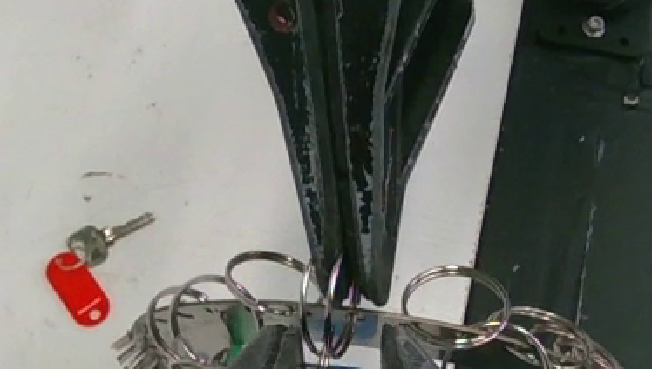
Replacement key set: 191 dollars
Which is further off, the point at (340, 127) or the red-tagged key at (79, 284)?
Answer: red-tagged key at (79, 284)
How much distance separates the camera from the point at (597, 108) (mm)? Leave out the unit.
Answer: 473
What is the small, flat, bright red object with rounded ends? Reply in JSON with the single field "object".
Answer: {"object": "key tag"}
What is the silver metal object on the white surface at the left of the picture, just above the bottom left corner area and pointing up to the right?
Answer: A key
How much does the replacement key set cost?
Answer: The replacement key set costs 191 dollars.
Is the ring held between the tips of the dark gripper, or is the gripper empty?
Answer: The gripper's tips are at a metal ring, so it does not look empty.
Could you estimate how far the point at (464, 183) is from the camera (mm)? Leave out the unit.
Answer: 456
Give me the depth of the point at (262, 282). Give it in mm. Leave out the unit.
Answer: 433
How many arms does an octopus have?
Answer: An octopus has eight arms.
